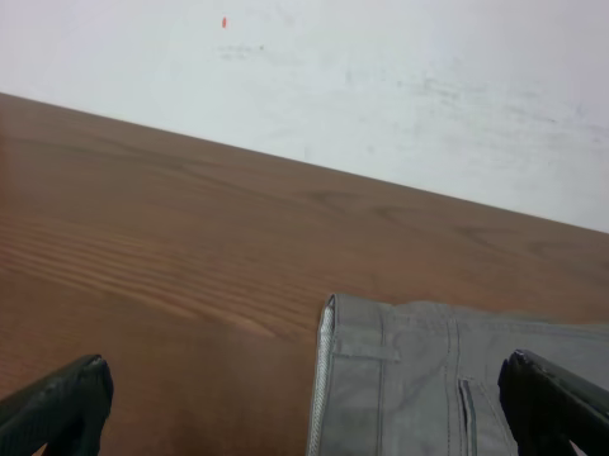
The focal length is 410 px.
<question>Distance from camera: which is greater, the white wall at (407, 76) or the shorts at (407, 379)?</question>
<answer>white wall</answer>
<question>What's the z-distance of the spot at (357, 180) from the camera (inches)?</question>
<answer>23.2</answer>
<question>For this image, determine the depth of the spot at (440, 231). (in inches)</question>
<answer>20.2</answer>
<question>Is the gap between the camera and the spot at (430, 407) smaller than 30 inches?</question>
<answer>yes</answer>
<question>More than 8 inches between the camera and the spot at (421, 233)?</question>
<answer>yes</answer>
